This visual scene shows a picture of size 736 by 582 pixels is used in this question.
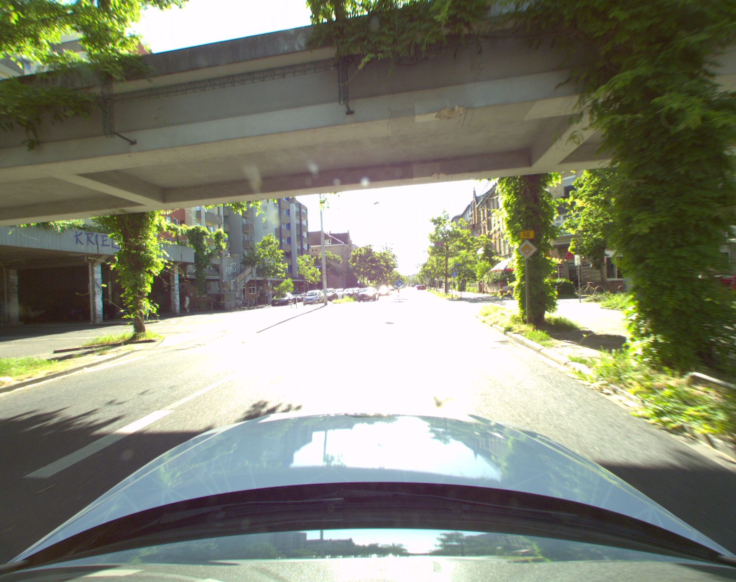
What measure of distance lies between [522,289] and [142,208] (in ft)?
43.3

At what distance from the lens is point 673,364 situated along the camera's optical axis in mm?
4585

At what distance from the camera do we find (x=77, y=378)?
6489mm

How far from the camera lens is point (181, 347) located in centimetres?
999

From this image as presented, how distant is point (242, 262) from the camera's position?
150ft

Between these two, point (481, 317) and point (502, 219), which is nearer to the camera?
point (502, 219)

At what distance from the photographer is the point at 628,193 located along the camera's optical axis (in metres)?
4.87

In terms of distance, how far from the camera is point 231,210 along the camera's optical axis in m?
11.0

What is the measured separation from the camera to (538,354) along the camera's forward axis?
22.8 ft

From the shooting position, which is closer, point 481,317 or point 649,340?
point 649,340

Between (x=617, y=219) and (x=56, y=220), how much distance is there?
1728 cm

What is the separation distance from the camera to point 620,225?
498cm

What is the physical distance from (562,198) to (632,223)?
19.9 feet

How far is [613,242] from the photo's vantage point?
5.26m

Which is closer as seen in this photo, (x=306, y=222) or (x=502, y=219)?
(x=502, y=219)

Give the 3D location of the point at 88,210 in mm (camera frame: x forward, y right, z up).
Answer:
(11155, -9841, 2813)

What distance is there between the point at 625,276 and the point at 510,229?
5393 millimetres

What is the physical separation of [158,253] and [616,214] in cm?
1450

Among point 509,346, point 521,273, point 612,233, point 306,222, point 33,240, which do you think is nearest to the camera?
point 612,233

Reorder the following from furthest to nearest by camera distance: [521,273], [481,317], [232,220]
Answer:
[232,220] > [481,317] > [521,273]

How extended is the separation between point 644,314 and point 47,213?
1732 cm

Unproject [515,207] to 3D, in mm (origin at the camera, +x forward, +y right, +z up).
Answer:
(10158, 4611, 2595)

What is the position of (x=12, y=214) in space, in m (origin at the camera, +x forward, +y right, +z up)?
(11.67, -13.17, 2.79)
